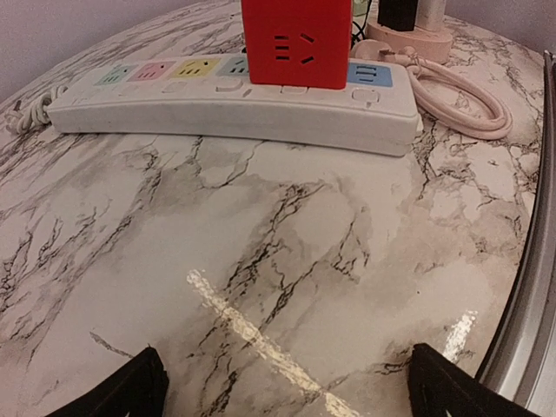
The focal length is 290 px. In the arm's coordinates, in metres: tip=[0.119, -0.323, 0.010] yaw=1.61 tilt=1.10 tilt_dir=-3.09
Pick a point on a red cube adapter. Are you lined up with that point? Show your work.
Red cube adapter: at (298, 39)
Where the gripper would land, going straight down: (286, 369)
Error right in the picture ≈ 0.011 m
Error up in the picture ≈ 0.137 m
Picture right, in the arm's axes = (cos(yaw), sin(yaw)) = (cos(1.61), sin(1.61)) = (-0.039, 0.999)
Picture up, in the arm's axes = (-sin(yaw), cos(yaw)) = (-0.999, -0.039)
Move = error right × picture right + error up × picture up = 0.011 × (-0.039, 0.999) + 0.137 × (-0.999, -0.039) = (-0.137, 0.006) m
Target = tip + move = (0.119, -0.323) + (-0.137, 0.006) = (-0.018, -0.317) m
Distance to move = √((-0.137)² + 0.006²) = 0.137 m
Lined up (within 0.02 m)? 0.137 ≥ 0.02, so no
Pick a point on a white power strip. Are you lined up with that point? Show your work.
White power strip: at (194, 95)
Where the gripper would land, going straight down: (286, 369)
Error right in the picture ≈ -0.054 m
Error up in the picture ≈ 0.147 m
Picture right, in the arm's axes = (cos(yaw), sin(yaw)) = (cos(1.61), sin(1.61)) = (-0.039, 0.999)
Picture up, in the arm's axes = (-sin(yaw), cos(yaw)) = (-0.999, -0.039)
Move = error right × picture right + error up × picture up = -0.054 × (-0.039, 0.999) + 0.147 × (-0.999, -0.039) = (-0.145, -0.060) m
Target = tip + move = (0.119, -0.323) + (-0.145, -0.060) = (-0.026, -0.383) m
Distance to move = √((-0.145)² + (-0.060)²) = 0.157 m
Lined up (within 0.02 m)? 0.157 ≥ 0.02, so no
